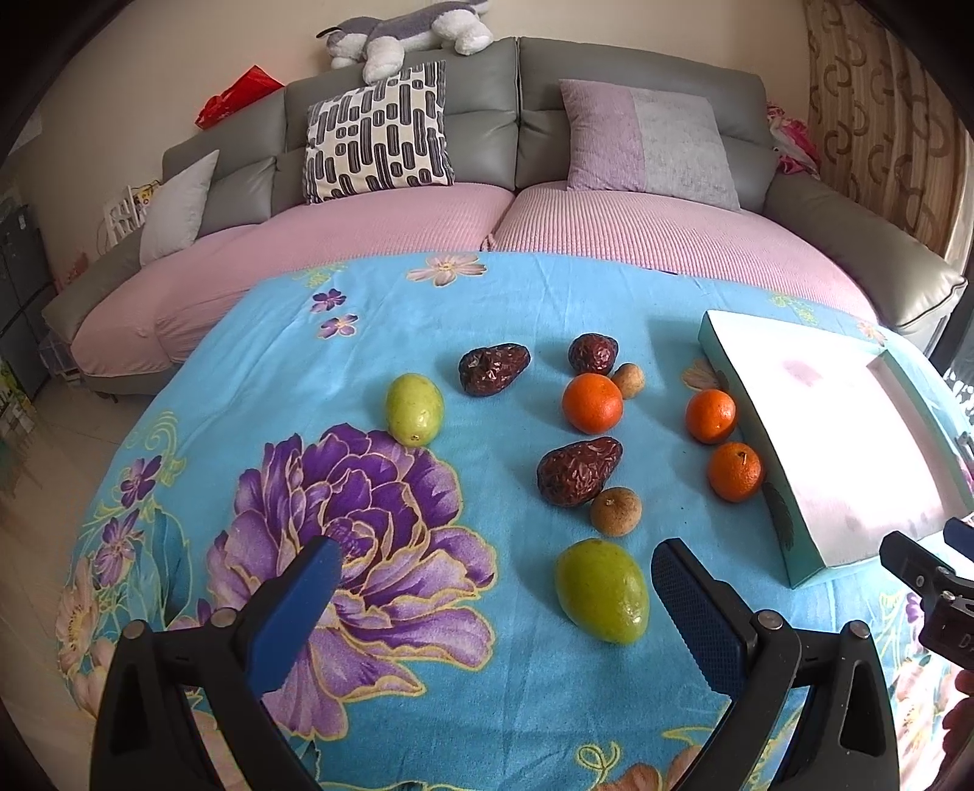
Determine the physical width of the small rough brown longan. No need to be exact.
3 centimetres
Who's farther from the camera here, the small rough brown longan or the desk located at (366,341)?
(A) the small rough brown longan
(B) the desk
B
Find the distance between the wrinkled dark red date and the camera.
(A) 3 centimetres
(B) 18 centimetres
(C) 10 centimetres
(D) 5 centimetres
B
How much distance separates the camera from the smooth oval green mango?
(A) 14 centimetres
(B) 2 centimetres
(C) 7 centimetres
(D) 4 centimetres
A
